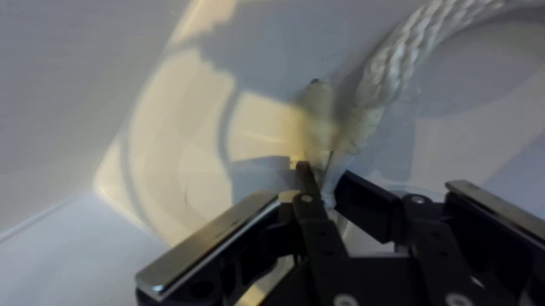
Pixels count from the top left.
Q: What's the z-distance of the spot at (188, 47) from the camera? Reply in plain English.
A: It's about 167 mm away.
Q: For the spot at (123, 115) and the spot at (488, 107), which is farther from the camera? Reply in plain English.
A: The spot at (123, 115) is farther.
Q: Report the depth value at the spot at (140, 293). Reply in plain English.
A: Depth: 78 mm.
